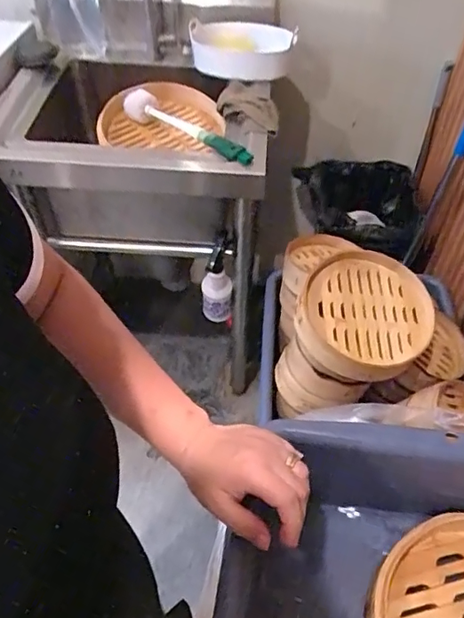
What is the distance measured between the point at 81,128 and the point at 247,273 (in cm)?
45.2

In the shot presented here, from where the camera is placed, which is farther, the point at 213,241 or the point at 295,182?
the point at 295,182

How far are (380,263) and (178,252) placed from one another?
0.445m

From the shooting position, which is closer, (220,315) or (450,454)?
(450,454)

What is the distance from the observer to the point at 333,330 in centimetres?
73.9

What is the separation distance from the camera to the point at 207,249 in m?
1.069

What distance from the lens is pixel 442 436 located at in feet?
1.436

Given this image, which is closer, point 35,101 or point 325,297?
point 325,297

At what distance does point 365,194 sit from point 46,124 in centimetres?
78.8

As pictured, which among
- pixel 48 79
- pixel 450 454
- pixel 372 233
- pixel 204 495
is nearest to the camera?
pixel 204 495

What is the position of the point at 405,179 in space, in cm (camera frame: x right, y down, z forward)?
(44.4, -32.8, 130.7)

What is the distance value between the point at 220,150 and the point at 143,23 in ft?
1.255

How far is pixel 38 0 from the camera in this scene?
1.092 metres

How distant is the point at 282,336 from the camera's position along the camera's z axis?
3.264ft

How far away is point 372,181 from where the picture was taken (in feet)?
4.434

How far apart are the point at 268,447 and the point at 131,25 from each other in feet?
3.185

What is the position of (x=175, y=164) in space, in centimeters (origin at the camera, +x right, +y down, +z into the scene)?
(-9.8, -25.0, 91.7)

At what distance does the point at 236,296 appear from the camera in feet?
3.809

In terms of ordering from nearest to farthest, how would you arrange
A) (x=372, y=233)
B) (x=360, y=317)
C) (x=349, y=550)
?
(x=349, y=550) < (x=360, y=317) < (x=372, y=233)

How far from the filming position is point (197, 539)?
45.68 inches

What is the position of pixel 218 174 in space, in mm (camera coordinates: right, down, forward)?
(-22, -226, 883)

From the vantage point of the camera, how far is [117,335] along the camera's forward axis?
0.427 meters

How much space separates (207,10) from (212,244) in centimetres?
50.1
